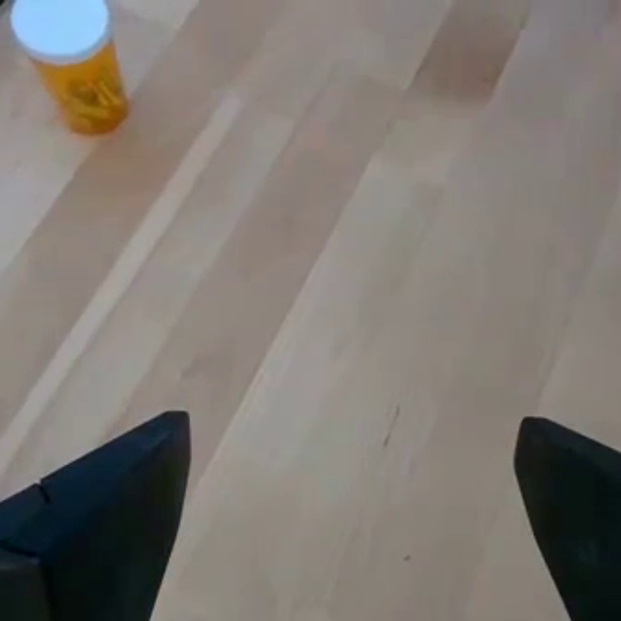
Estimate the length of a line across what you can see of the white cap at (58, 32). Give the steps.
Physical span ≈ 4.3 cm
Edges: (15, 32), (108, 32)
Apparent span = 108 - 15 = 93 px
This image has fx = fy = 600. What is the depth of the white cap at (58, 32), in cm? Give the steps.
Distance = focal length · physical span / apparent span = 600 · 4.3 / 93 = 27.7 cm
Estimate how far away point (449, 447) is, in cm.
30.8
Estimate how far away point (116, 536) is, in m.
0.075
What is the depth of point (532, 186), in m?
0.356
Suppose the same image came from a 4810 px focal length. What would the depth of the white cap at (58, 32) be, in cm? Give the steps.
Distance = focal length · physical span / apparent span = 4810 · 4.3 / 93 = 222.4 cm
